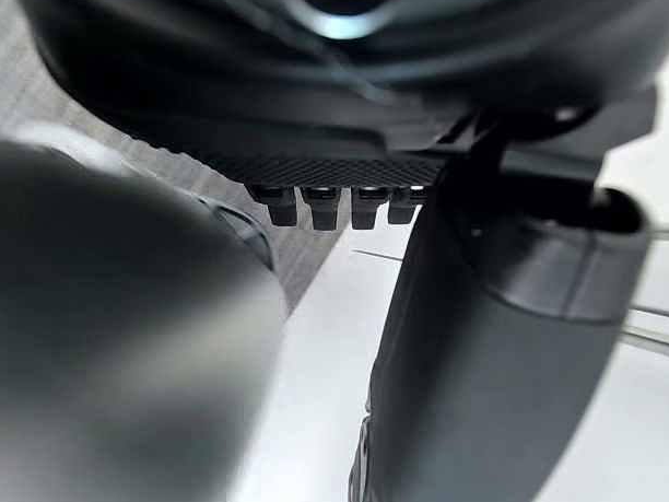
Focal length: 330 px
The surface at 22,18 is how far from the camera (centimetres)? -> 50.5 cm
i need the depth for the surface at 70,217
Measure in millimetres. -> 102 mm
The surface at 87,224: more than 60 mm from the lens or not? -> yes
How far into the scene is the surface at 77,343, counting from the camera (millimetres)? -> 62 mm
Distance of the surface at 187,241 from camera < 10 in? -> yes
